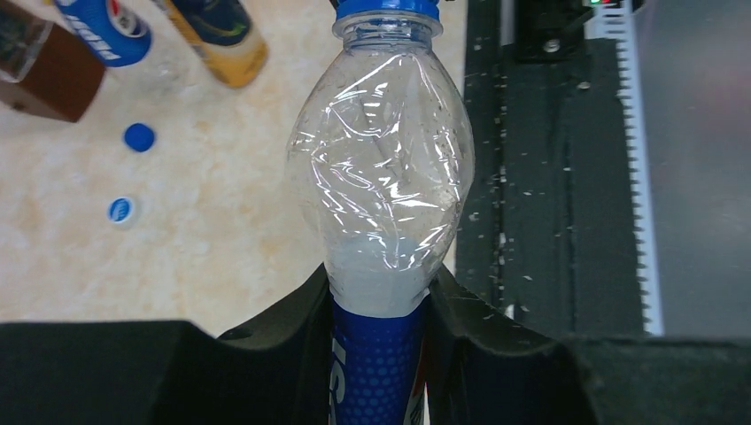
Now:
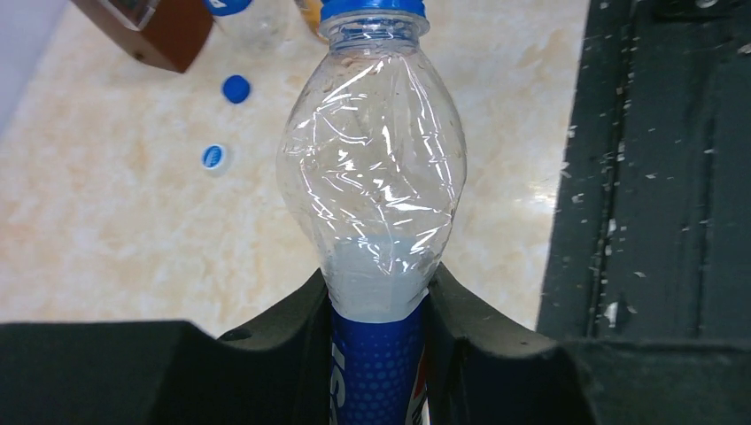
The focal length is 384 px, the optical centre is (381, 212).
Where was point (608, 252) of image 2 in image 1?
[502, 262]
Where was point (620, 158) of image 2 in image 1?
[503, 180]
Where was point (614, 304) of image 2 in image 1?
[510, 306]
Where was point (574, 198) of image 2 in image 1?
[471, 217]
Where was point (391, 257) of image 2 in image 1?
moved
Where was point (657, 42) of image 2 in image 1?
[520, 79]
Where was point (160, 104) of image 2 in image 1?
[51, 156]
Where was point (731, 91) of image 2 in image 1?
[577, 119]
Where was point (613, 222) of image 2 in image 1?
[503, 235]
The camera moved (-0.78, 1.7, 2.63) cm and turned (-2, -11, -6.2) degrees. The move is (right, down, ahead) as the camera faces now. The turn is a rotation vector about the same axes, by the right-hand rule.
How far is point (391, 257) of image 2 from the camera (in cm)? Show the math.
Match in image 1: it moved, so can't triangulate
Estimated depth ≈ 9.1 cm
